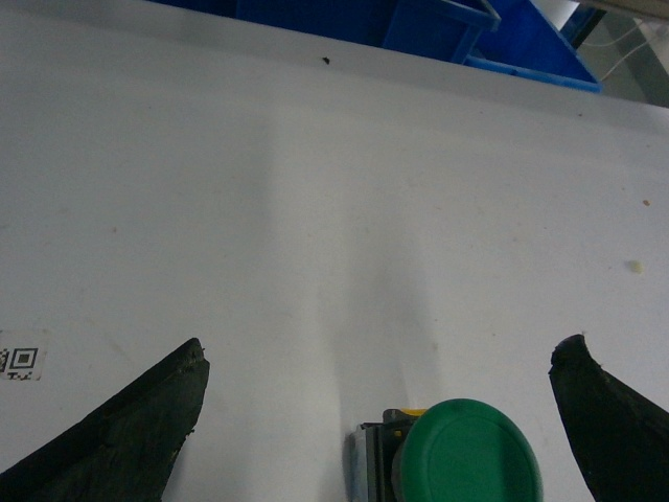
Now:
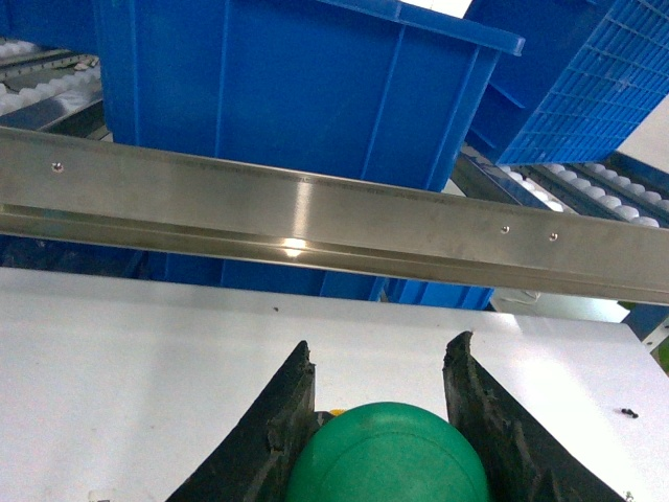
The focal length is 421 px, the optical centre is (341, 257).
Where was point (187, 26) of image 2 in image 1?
out of view
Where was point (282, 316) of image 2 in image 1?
[336, 71]
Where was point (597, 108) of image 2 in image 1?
out of view
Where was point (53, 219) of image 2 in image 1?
out of view
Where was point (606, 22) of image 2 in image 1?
out of view
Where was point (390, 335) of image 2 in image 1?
[507, 120]
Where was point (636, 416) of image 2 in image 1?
out of view
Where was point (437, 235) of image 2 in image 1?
out of view
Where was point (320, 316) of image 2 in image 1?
[397, 79]
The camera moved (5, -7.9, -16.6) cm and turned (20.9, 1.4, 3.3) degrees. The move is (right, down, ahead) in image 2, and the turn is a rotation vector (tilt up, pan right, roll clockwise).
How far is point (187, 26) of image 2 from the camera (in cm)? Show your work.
Same point in image 1: out of view, so can't triangulate
Depth ≈ 30.5 cm
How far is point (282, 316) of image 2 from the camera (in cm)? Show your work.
Same point in image 1: (336, 71)
Lens distortion: small
With the camera's turn undone = (336, 71) rotated by (-20.9, -1.4, -3.3) degrees = (321, 236)
Disparity in y = 236 - 316 = -80 px
Pixels from centre = 236 - 257 = -21 px
Depth = (focal length · move down - pixels from centre · move ahead) / disparity = (421 · (-7.9) - (-21) · (-16.6)) / (-80) = (-3325.9 - 348.6) / (-80) = -3674.5 / (-80) = 45.9 cm
